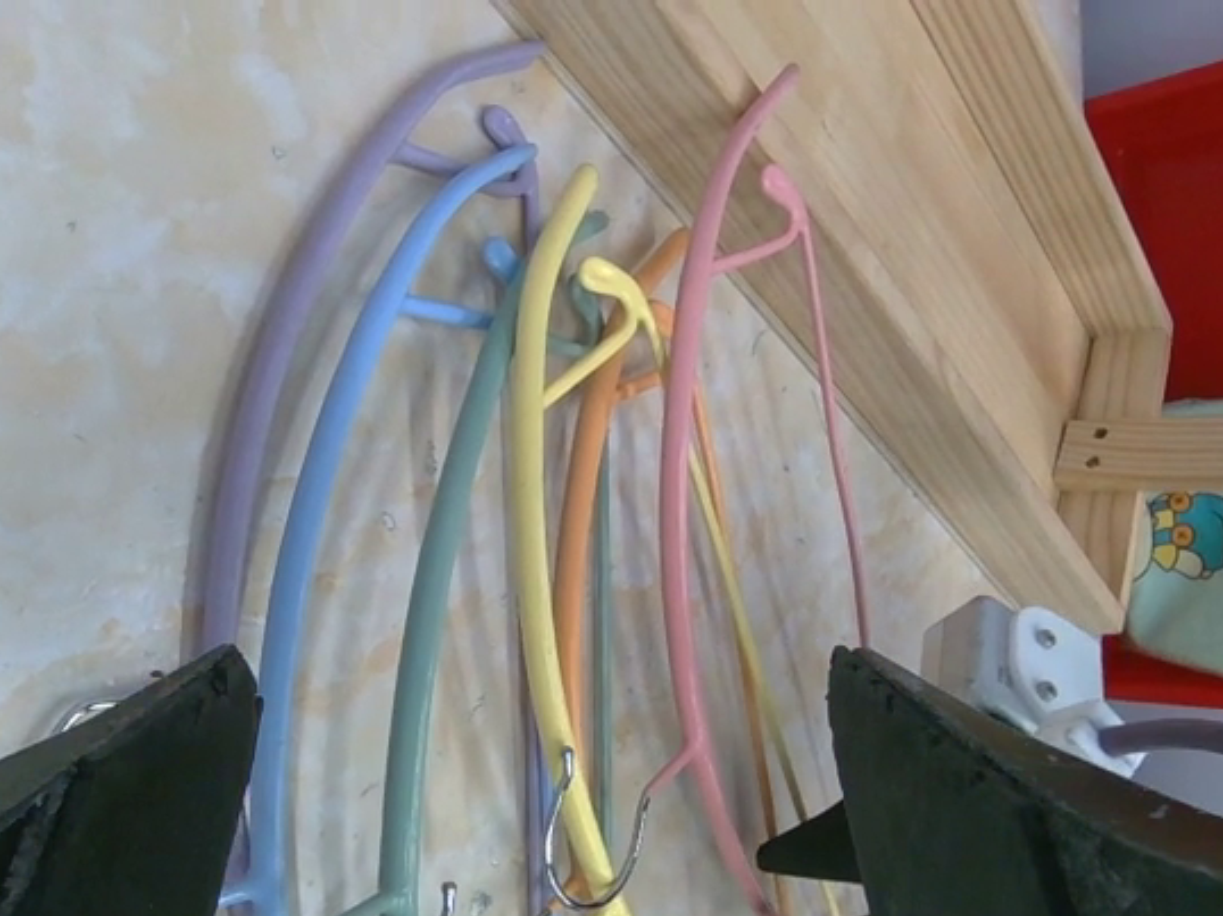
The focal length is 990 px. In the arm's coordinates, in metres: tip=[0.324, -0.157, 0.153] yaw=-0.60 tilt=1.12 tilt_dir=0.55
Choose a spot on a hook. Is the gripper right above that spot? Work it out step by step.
Hook: at (569, 762)
Spot straight below the gripper: (187, 655)
Error right in the picture ≈ 0.103 m
Error up in the picture ≈ -0.032 m
Picture right, in the arm's axes = (cos(yaw), sin(yaw)) = (cos(-0.60), sin(-0.60)) = (0.825, -0.565)
Picture up, in the arm's axes = (-sin(yaw), cos(yaw)) = (0.565, 0.825)
Move = error right × picture right + error up × picture up = 0.103 × (0.825, -0.565) + (-0.032) × (0.565, 0.825) = (0.067, -0.085) m
Target = tip + move = (0.324, -0.157) + (0.067, -0.085) = (0.391, -0.242) m
Distance to move = √(0.067² + (-0.085)²) = 0.108 m
Lined up (within 0.02 m)? 0.108 ≥ 0.02, so no
